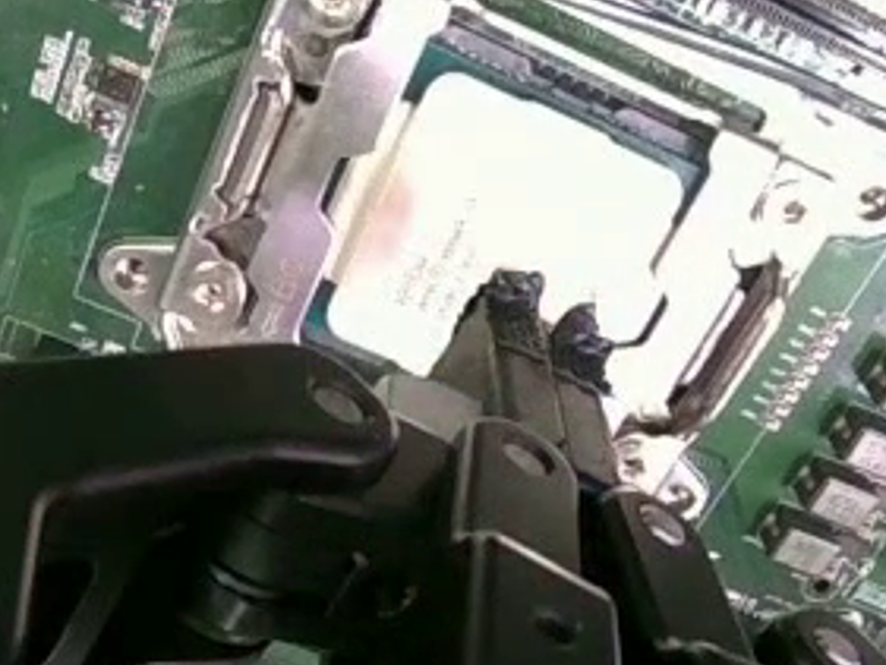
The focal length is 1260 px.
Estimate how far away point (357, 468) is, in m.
0.108
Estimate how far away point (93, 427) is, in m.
0.092
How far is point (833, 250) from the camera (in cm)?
18.5
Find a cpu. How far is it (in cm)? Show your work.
Position in the image: (490, 178)
Opposite edges: (364, 189), (648, 310)
Size in the image = √((648 − 364)² + (310 − 189)²) = 309 px
True size ≈ 4.4 cm
Distance from the camera = focal length × true size ÷ size in the image = 1260 × 4.4 ÷ 309 = 17.9 cm
